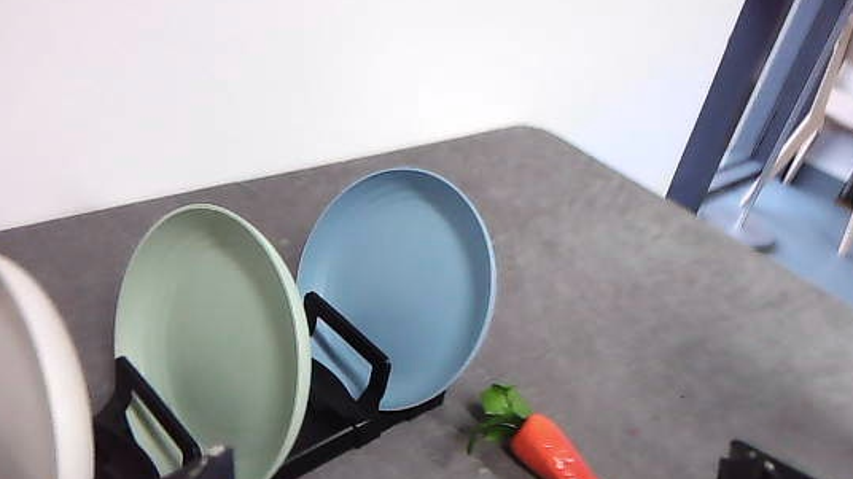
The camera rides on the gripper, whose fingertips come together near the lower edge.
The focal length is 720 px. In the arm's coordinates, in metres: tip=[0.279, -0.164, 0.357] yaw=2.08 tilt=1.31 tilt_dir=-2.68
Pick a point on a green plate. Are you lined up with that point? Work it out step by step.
Green plate: at (209, 312)
Going straight down, the gripper lands: below the image
Error right in the image ≈ -0.154 m
Error up in the image ≈ 0.335 m
Image right, in the arm's axes = (cos(yaw), sin(yaw)) = (cos(2.08), sin(2.08)) = (-0.487, 0.873)
Image up, in the arm's axes = (-sin(yaw), cos(yaw)) = (-0.873, -0.487)
Move = error right × image right + error up × image up = -0.154 × (-0.487, 0.873) + 0.335 × (-0.873, -0.487) = (-0.217, -0.298) m
Target = tip + move = (0.279, -0.164) + (-0.217, -0.298) = (0.062, -0.462) m
Distance to move = √((-0.217)² + (-0.298)²) = 0.369 m
Lined up (within 0.02 m)? 0.369 ≥ 0.02, so no
